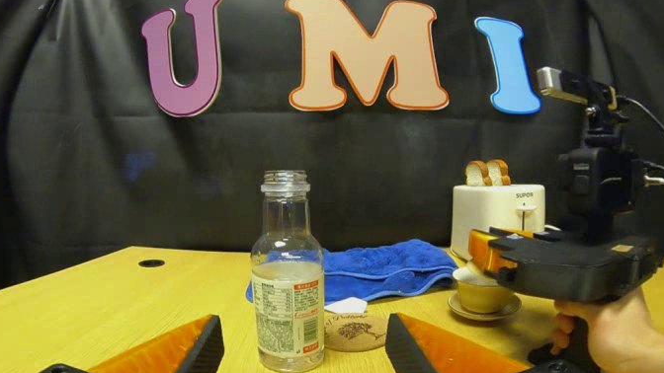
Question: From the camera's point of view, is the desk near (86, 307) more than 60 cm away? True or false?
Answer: False

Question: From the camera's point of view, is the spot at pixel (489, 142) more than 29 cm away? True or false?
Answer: True

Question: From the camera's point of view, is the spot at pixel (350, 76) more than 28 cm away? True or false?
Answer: True

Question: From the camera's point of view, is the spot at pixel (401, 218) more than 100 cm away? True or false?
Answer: False

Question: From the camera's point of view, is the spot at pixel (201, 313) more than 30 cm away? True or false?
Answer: True

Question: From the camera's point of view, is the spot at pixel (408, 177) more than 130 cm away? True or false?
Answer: False

